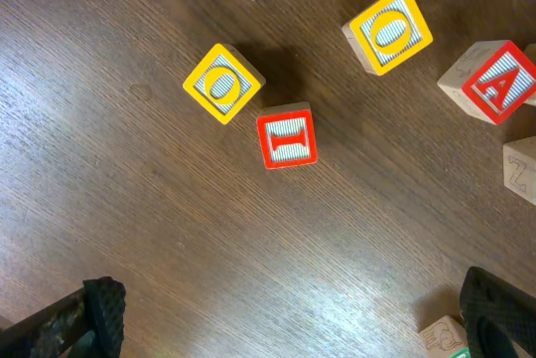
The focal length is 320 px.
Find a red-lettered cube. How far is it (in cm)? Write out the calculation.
Location: (285, 120)
Opposite edges: (260, 140), (313, 132)
Apparent size = √((313 - 260)² + (140 - 132)²) = 54 px
Physical size ≈ 2.9 cm
Distance = focal length · physical size / apparent size = 320 · 2.9 / 54 = 17.2 cm
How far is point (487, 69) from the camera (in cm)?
15.7
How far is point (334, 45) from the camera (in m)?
0.18
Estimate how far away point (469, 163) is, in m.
0.20
